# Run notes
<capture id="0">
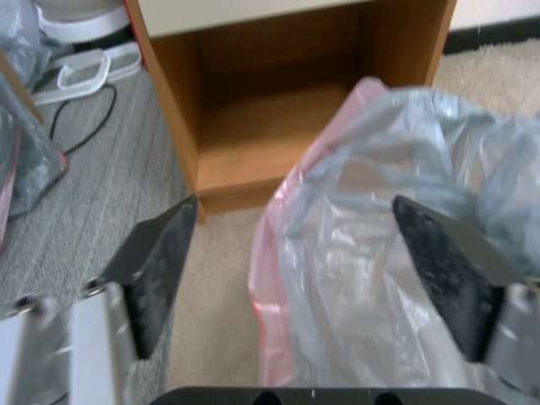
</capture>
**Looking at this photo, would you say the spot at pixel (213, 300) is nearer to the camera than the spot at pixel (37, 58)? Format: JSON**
{"value": true}

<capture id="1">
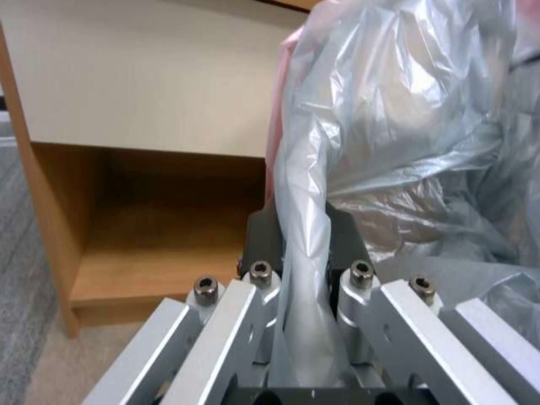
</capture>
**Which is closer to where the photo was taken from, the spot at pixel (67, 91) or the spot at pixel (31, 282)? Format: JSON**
{"value": "spot at pixel (67, 91)"}

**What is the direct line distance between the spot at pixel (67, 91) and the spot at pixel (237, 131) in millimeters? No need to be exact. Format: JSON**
{"value_mm": 186}

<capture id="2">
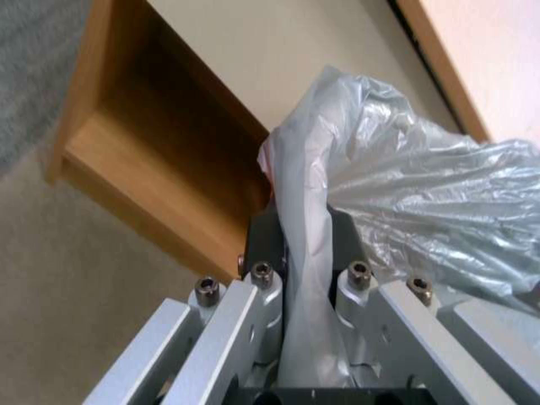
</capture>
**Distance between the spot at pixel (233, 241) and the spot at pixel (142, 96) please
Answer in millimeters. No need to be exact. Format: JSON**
{"value_mm": 245}

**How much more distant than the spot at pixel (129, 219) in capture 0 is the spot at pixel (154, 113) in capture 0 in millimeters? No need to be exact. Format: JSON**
{"value_mm": 175}

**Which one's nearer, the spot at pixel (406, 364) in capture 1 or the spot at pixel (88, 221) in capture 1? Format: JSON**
{"value": "spot at pixel (406, 364) in capture 1"}

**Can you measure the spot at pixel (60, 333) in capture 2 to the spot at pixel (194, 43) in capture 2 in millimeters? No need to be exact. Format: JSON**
{"value_mm": 302}

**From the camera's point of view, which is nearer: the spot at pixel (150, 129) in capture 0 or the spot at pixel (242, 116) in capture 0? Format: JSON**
{"value": "spot at pixel (242, 116) in capture 0"}

